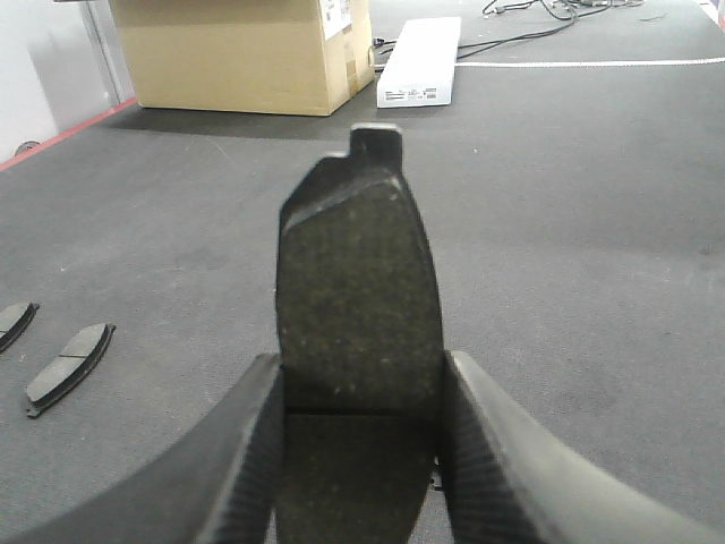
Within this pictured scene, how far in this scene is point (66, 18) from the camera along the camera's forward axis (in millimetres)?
1180

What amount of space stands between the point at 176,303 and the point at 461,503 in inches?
21.51

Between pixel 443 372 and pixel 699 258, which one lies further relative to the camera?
pixel 699 258

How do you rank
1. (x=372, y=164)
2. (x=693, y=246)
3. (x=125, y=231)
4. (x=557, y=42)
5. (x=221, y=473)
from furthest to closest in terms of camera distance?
1. (x=557, y=42)
2. (x=125, y=231)
3. (x=693, y=246)
4. (x=372, y=164)
5. (x=221, y=473)

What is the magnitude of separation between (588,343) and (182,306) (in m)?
0.40

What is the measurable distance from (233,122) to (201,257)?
1.641 ft

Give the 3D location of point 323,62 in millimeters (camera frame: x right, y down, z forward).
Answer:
(-69, -347, 1021)

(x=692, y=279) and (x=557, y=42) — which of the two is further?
(x=557, y=42)

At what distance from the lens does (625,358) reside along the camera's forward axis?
47.5 centimetres

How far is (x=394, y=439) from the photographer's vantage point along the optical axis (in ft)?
0.39

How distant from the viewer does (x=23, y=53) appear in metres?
1.09

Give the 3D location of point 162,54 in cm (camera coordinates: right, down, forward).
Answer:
(-40.0, -39.9, 113.3)

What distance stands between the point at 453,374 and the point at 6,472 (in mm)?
461

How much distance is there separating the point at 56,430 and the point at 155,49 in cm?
87.9

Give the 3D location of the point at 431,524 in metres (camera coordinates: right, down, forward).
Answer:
(0.045, 0.176, 0.366)

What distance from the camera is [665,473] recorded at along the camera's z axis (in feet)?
1.26

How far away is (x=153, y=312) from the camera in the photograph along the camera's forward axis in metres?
0.59

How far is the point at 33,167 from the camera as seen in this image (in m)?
1.00

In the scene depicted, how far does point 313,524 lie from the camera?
0.403 feet

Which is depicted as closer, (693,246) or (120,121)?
(693,246)

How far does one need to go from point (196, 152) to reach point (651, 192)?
2.351 ft

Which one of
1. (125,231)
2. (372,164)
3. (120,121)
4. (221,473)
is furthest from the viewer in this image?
(120,121)

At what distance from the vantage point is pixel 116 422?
0.47m
